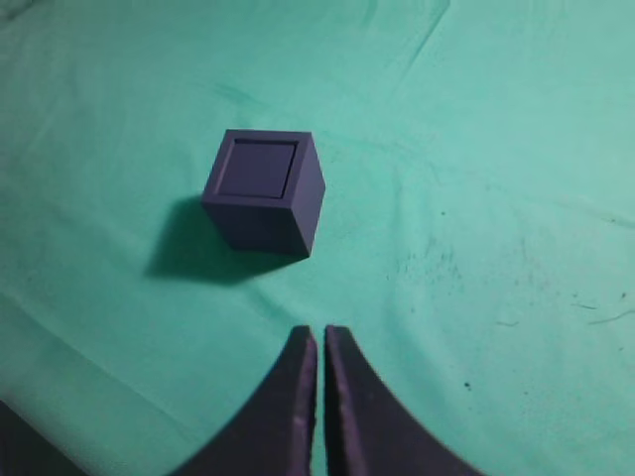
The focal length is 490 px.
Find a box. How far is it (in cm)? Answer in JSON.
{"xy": [260, 226], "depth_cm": 42.4}
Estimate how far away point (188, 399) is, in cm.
40.6
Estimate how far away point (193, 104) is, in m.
0.60
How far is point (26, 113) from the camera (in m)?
0.65
